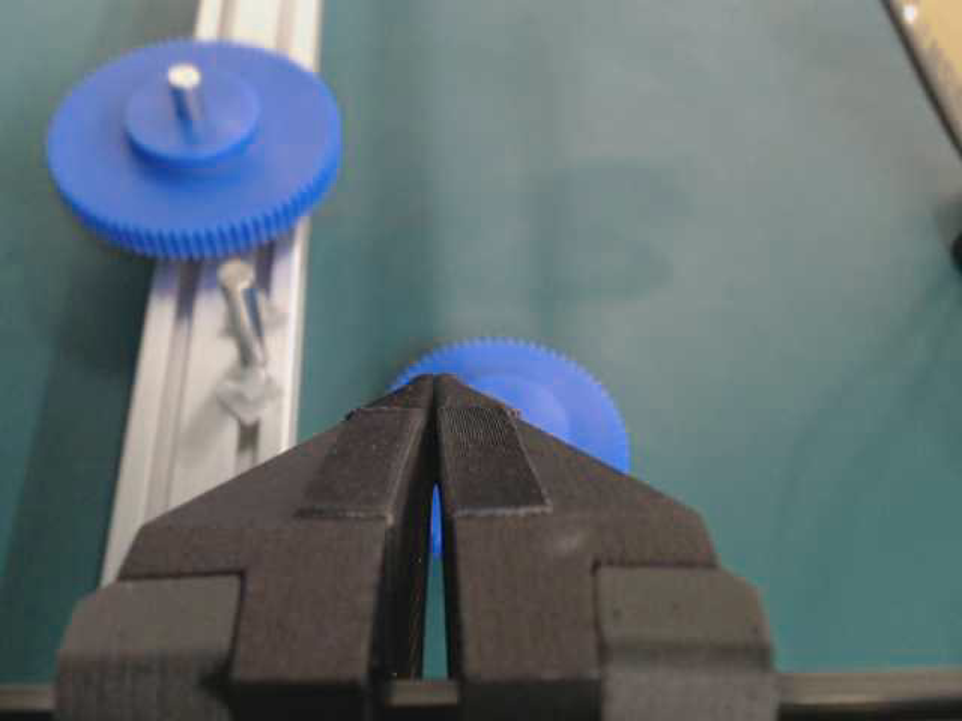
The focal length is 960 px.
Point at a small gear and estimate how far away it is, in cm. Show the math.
Position in the image: (191, 149)
Edges: (47, 150), (340, 150)
Size in the image = 340 - 47 = 293 px
Physical size ≈ 12.7 cm
Distance from the camera = focal length * physical size / size in the image = 960 * 12.7 / 293 = 41.6 cm
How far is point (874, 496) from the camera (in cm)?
39.5
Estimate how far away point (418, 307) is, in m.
0.437
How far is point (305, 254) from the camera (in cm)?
43.9
